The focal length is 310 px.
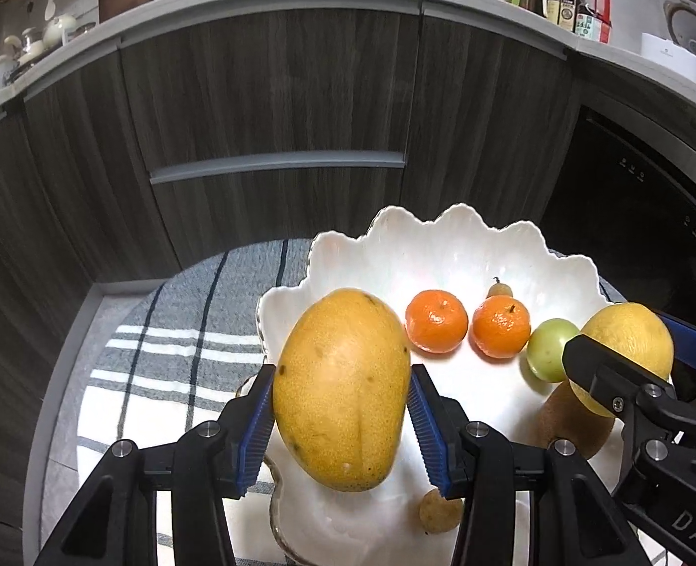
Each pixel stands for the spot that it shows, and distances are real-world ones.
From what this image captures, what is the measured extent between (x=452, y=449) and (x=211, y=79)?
64.3 centimetres

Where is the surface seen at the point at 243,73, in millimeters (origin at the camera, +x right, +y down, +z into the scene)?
(-191, -393, 454)

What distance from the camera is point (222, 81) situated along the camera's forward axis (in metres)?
0.458

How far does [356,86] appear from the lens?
500mm

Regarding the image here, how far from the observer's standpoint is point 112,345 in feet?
0.689

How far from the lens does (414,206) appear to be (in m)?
0.708

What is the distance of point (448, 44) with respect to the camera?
432 millimetres

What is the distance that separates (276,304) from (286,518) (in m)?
0.112

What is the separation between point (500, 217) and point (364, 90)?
484 millimetres

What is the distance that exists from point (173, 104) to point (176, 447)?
649mm

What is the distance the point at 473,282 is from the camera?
0.242 metres

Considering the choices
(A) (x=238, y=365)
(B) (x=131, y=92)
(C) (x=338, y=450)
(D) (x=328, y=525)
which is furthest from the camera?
(B) (x=131, y=92)

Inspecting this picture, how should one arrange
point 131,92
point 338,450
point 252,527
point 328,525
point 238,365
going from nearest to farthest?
1. point 338,450
2. point 328,525
3. point 252,527
4. point 238,365
5. point 131,92

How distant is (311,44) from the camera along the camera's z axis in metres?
0.430

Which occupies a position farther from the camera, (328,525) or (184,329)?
(184,329)

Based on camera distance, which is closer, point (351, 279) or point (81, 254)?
point (351, 279)

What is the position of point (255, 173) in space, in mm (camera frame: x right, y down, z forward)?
(-197, -236, 610)

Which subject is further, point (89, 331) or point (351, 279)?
point (89, 331)

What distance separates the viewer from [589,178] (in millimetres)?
493

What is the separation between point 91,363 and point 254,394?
3.181 feet

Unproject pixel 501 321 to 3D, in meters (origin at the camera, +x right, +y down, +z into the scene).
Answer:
(0.108, 0.026, 0.196)

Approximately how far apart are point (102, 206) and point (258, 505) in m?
0.809

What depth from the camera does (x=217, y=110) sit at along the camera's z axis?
1.641ft
